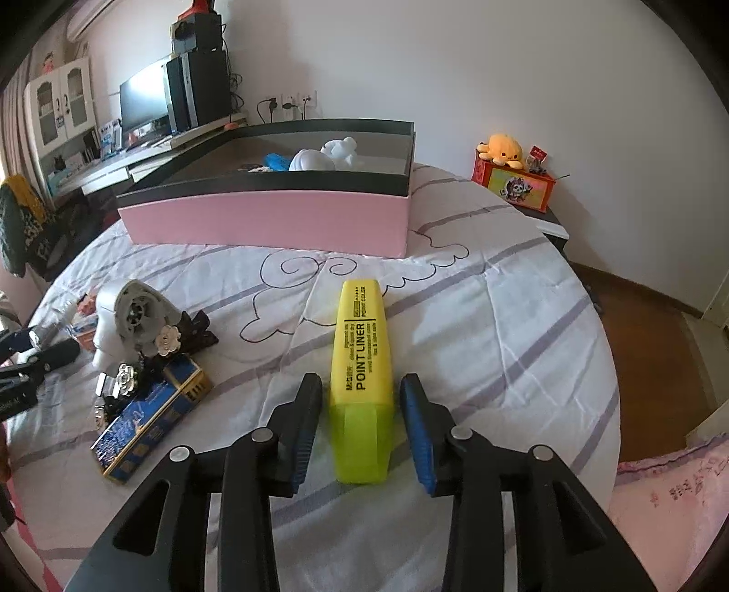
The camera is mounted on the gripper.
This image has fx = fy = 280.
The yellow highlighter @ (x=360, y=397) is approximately 2.4 centimeters in width.
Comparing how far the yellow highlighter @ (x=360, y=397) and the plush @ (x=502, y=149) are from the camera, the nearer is the yellow highlighter.
